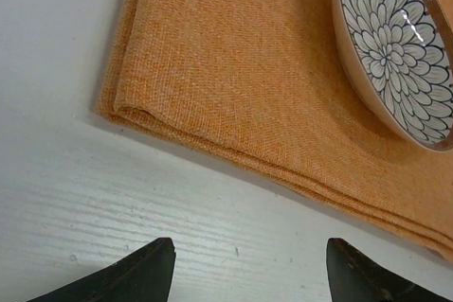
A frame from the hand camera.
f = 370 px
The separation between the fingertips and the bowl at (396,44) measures 12 inches.
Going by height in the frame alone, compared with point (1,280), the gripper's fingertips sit higher.
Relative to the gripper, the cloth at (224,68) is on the left.
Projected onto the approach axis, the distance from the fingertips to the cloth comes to 5 inches.
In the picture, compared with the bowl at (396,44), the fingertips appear lower.
